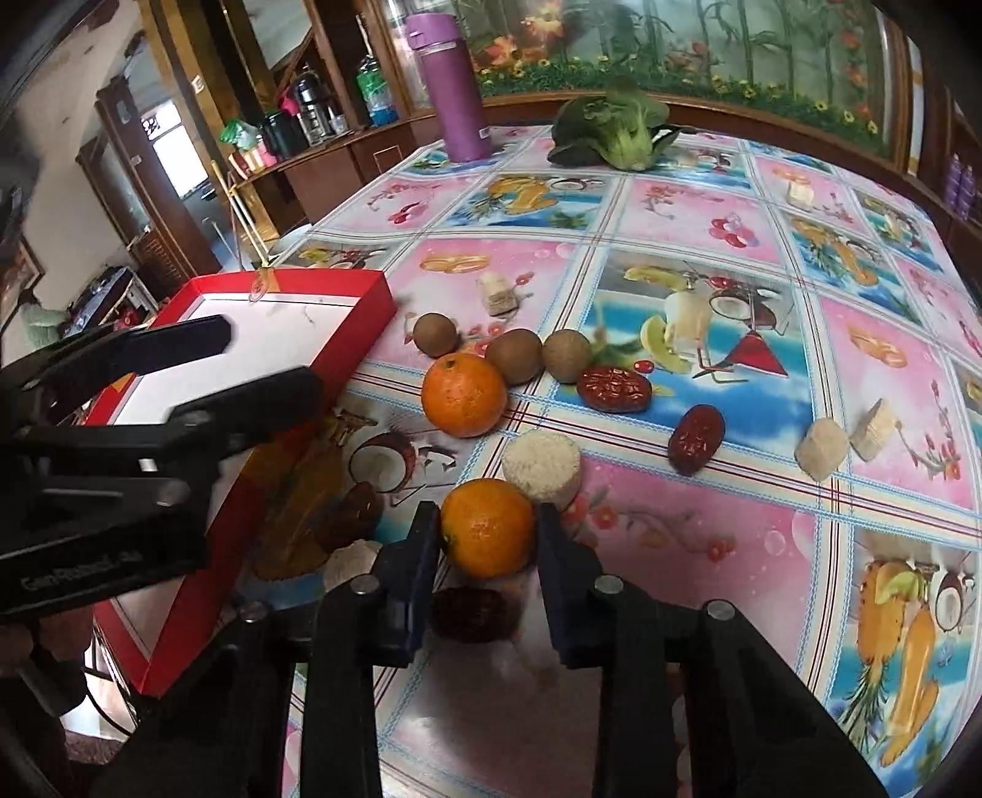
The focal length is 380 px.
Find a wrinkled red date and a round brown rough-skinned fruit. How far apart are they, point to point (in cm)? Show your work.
Wrinkled red date: pixel (608, 389), depth ≈ 14.2 cm
Round brown rough-skinned fruit: pixel (513, 353), depth ≈ 15.7 cm
Gap across the image ≈ 4.0 cm
Depth gap = 15.7 - 14.2 = 1.5 cm
Distance = sqrt(gap across the image^2 + depth gap^2) = sqrt(4.0^2 + 1.5^2) = 4.3 cm
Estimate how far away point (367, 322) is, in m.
0.200
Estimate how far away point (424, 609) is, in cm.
8.1
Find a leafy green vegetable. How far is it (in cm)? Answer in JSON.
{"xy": [622, 128], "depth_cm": 26.4}
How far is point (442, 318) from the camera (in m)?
0.181
